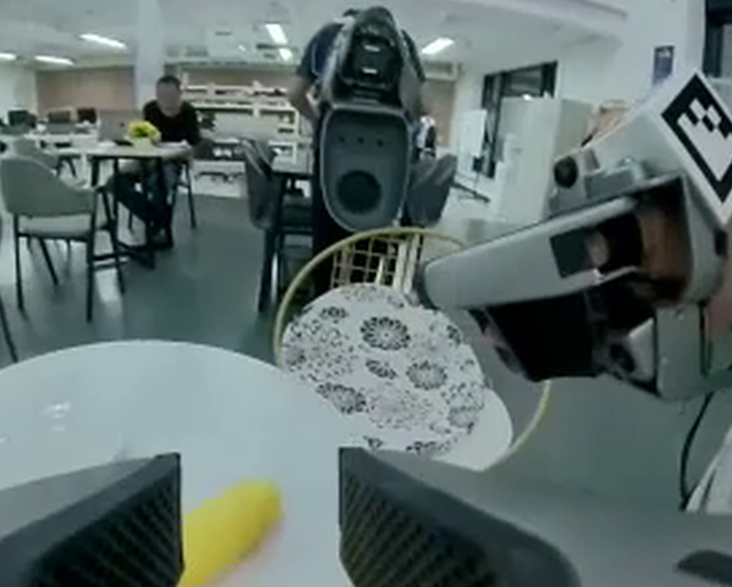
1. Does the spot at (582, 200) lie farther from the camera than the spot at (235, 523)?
no
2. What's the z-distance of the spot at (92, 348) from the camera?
The camera is separated from the spot at (92, 348) by 0.47m.
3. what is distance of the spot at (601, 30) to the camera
From where the picture was taken, the spot at (601, 30) is about 4.11m away.
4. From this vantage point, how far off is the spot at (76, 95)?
The depth at the spot at (76, 95) is 4.75m.
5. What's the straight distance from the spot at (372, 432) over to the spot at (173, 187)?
The real-world distance between the spot at (372, 432) and the spot at (173, 187) is approximately 2.74m.
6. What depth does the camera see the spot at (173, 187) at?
The distance between the camera and the spot at (173, 187) comes out to 2.77m.
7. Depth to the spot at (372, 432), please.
The spot at (372, 432) sits 0.70m from the camera.
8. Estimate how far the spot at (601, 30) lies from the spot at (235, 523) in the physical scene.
The segment joining the spot at (235, 523) and the spot at (601, 30) has a length of 5.77m.
